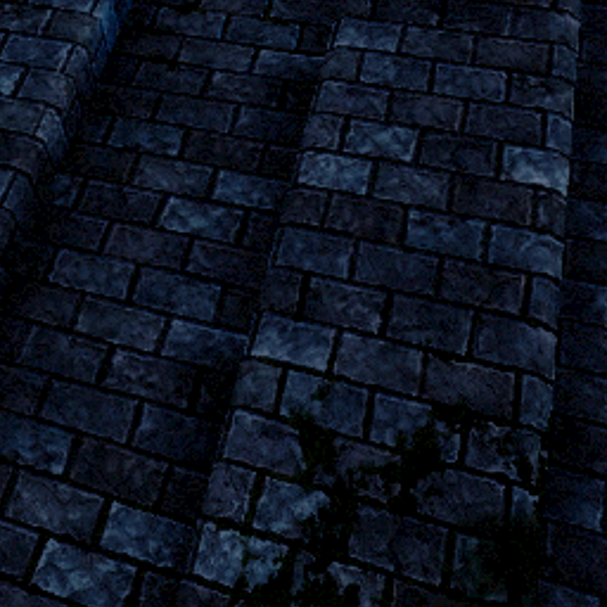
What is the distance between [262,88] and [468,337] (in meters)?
1.57

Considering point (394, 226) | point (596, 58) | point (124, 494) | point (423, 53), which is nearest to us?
point (124, 494)

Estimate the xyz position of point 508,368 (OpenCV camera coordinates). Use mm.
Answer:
(637, 202, 2764)

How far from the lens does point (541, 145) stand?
3172mm

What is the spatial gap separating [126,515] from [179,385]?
0.52 metres

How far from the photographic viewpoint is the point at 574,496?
2.90 metres

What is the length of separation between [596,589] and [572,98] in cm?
182

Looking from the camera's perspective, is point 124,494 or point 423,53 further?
point 423,53

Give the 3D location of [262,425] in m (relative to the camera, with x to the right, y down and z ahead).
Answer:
(-0.16, 0.40, 2.60)

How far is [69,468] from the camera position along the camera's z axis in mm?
2764

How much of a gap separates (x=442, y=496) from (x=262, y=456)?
1.82ft

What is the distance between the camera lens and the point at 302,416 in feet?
8.63

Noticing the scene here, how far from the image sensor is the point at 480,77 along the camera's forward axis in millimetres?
3309

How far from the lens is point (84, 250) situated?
10.4 ft

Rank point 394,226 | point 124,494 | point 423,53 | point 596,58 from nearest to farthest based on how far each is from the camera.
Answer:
point 124,494 → point 394,226 → point 423,53 → point 596,58

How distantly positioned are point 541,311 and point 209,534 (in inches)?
53.5

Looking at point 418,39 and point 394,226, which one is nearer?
point 394,226

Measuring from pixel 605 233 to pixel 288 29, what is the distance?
1.69m

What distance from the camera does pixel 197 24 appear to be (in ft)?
12.3

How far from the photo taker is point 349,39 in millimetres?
3371

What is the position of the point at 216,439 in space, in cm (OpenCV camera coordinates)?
(-34, 50, 286)

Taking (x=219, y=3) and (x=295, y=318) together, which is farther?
(x=219, y=3)

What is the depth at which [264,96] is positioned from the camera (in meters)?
3.58
